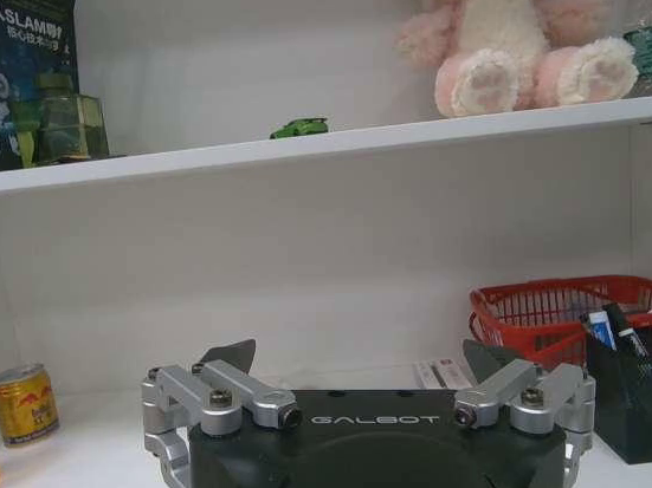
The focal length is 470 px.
1. Tell me the distance from the viewpoint to the black holder located at (643, 396). Report lengths in cm.
42.6
2. What distance separates pixel (632, 170) from the camera in cm?
64.5
3. Using depth, how far is the black holder located at (643, 396) from pixel (73, 147) in cm?
66.8
4. Tell me how far into the scene pixel (73, 147) sits, measured from the camera. Report lengths in cm.
56.2
